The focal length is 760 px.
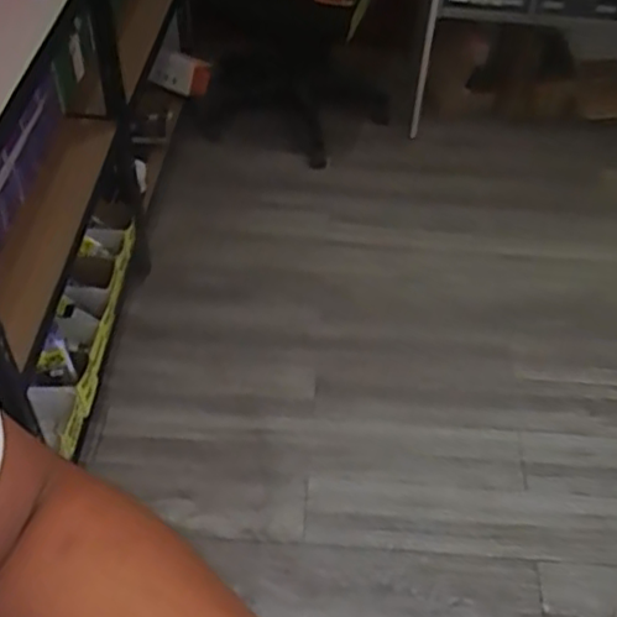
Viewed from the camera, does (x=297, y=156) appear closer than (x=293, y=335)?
No

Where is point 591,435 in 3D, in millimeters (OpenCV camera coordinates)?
(613, 276, 1639)

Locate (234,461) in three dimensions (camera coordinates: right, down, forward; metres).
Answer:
(-0.151, 0.312, 1.555)

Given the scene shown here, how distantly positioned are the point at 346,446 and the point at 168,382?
0.424 m

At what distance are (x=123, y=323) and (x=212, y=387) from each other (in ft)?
0.924

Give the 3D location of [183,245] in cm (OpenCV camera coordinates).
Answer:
(-33.0, -16.6, 202.5)

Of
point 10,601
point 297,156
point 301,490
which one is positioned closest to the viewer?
point 10,601

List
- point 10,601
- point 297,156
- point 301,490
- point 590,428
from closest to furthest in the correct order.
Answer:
point 10,601, point 301,490, point 590,428, point 297,156

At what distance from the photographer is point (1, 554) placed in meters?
0.360

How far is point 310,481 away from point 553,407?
59.7 centimetres

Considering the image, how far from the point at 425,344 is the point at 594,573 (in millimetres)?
611

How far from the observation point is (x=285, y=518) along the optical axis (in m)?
1.458

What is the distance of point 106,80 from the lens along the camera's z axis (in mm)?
1519

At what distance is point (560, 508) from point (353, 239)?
87.6 centimetres

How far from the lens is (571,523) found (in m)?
1.486

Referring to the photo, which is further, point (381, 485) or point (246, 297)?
point (246, 297)

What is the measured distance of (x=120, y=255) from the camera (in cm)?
166.1

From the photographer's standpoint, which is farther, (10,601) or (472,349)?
(472,349)

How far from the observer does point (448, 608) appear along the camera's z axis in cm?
134.6

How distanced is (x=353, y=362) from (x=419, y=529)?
1.375 ft

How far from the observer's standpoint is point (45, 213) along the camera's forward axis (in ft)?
4.522

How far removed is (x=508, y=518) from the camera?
4.885 ft

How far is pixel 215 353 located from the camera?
5.750ft
